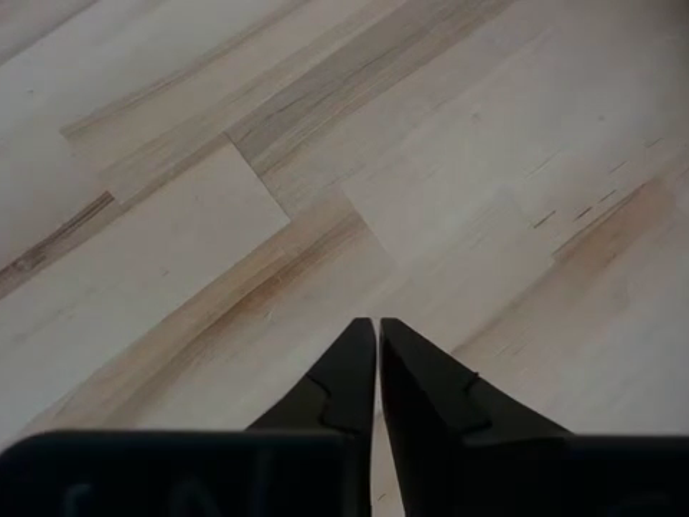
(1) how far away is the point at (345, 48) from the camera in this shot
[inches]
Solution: 8.0 inches.
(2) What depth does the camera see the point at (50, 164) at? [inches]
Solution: 7.1 inches.
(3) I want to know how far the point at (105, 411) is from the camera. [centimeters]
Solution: 18.7 centimeters.
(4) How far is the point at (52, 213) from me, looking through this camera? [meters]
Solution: 0.180 meters.
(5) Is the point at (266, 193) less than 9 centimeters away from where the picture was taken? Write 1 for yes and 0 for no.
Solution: 0
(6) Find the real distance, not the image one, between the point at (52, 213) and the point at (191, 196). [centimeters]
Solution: 5.4 centimeters.
